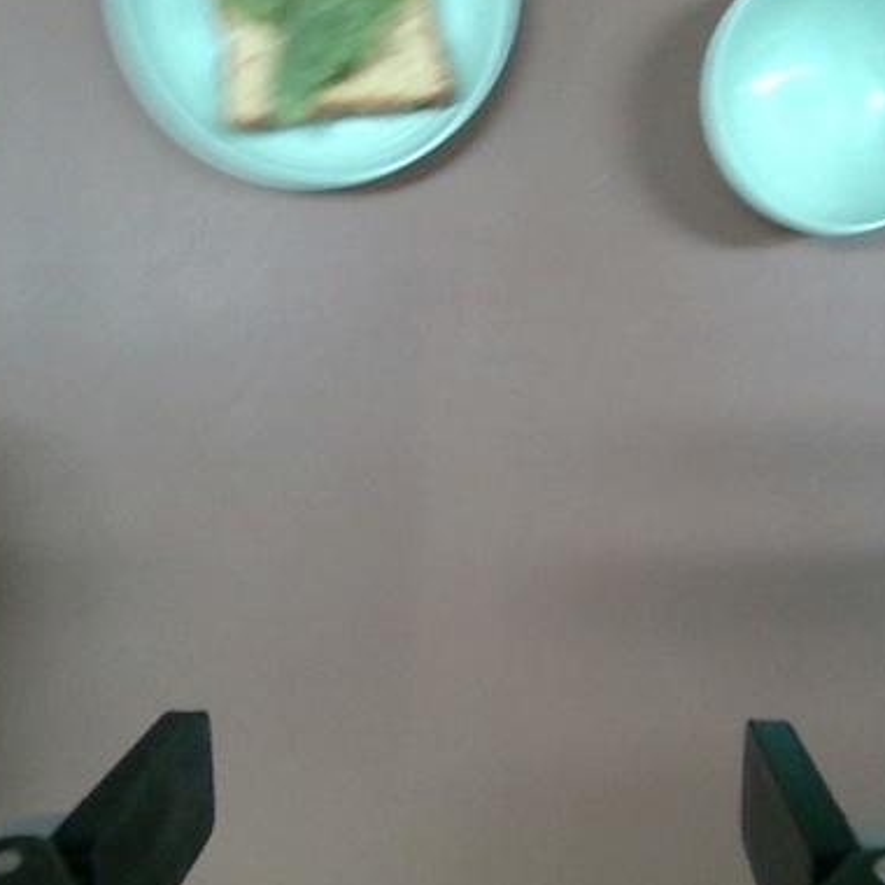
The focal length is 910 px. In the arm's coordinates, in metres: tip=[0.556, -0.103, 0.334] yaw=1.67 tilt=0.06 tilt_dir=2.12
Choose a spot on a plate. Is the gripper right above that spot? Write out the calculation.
Plate: pixel (159, 3)
Going straight down, the gripper lands at: (485, 502)
Error right in the image ~ -0.162 m
Error up in the image ~ 0.262 m
Image right, in the arm's axes = (cos(yaw), sin(yaw)) = (cos(1.67), sin(1.67)) = (-0.099, 0.995)
Image up, in the arm's axes = (-sin(yaw), cos(yaw)) = (-0.995, -0.099)
Move = error right * image right + error up * image up = -0.162 * (-0.099, 0.995) + 0.262 * (-0.995, -0.099) = (-0.245, -0.187) m
Goal = tip + move = (0.556, -0.103) + (-0.245, -0.187) = (0.311, -0.290) m
Length of the move = sqrt((-0.245)**2 + (-0.187)**2) = 0.308 m
Lined up (within 0.02 m)? 0.308 >= 0.02, so no
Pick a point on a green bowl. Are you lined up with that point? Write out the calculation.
Green bowl: pixel (841, 85)
Going straight down, the gripper lands at: (485, 502)
Error right in the image ~ 0.193 m
Error up in the image ~ 0.222 m
Image right, in the arm's axes = (cos(yaw), sin(yaw)) = (cos(1.67), sin(1.67)) = (-0.099, 0.995)
Image up, in the arm's axes = (-sin(yaw), cos(yaw)) = (-0.995, -0.099)
Move = error right * image right + error up * image up = 0.193 * (-0.099, 0.995) + 0.222 * (-0.995, -0.099) = (-0.240, 0.170) m
Goal = tip + move = (0.556, -0.103) + (-0.240, 0.170) = (0.316, 0.067) m
Length of the move = sqrt((-0.240)**2 + 0.170**2) = 0.294 m
Lined up (within 0.02 m)? 0.294 >= 0.02, so no
